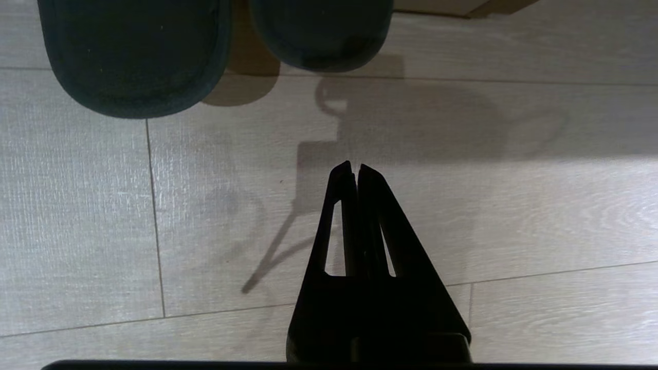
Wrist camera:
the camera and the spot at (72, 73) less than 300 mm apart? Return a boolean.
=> true
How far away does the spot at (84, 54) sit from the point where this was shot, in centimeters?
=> I'd estimate 13.6 cm.
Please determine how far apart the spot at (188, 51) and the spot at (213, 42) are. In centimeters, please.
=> Close to 1.2 cm.
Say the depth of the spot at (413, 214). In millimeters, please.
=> Its depth is about 291 mm.
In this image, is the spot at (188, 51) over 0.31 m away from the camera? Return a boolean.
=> false
